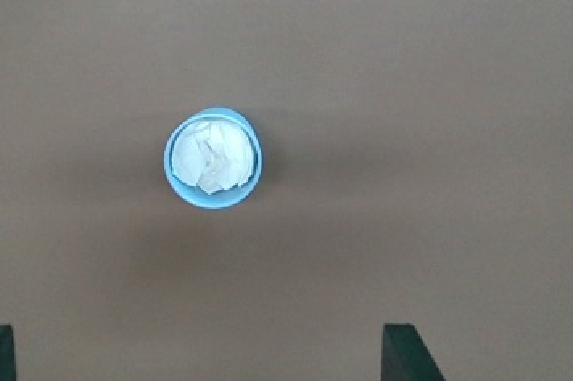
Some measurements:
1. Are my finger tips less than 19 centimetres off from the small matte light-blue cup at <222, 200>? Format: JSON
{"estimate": false}
